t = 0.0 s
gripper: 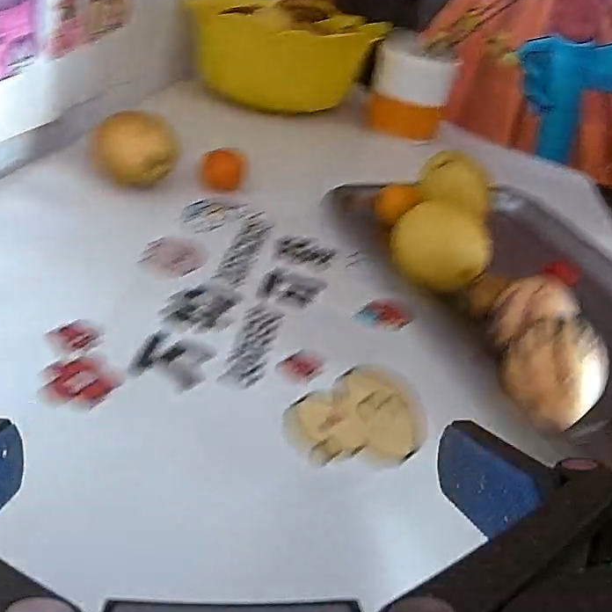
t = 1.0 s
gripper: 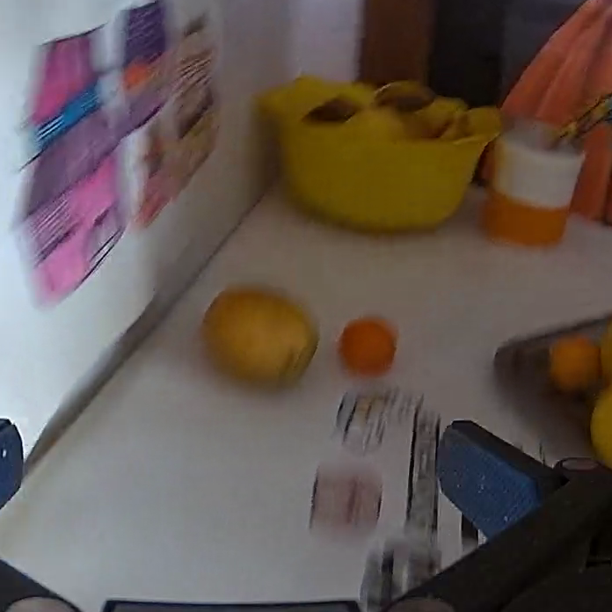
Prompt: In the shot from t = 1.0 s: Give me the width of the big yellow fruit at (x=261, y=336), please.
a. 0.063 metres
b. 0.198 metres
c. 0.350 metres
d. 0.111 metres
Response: a

